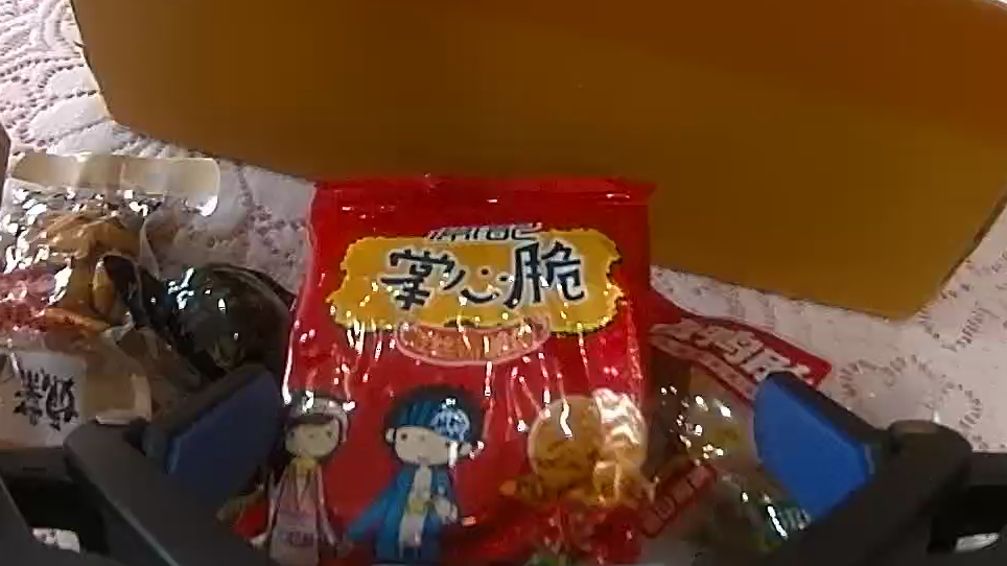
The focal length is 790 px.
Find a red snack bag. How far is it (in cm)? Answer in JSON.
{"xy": [469, 353], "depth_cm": 16.1}
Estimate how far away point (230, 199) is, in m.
0.247
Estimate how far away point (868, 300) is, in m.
0.234
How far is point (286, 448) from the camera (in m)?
0.146
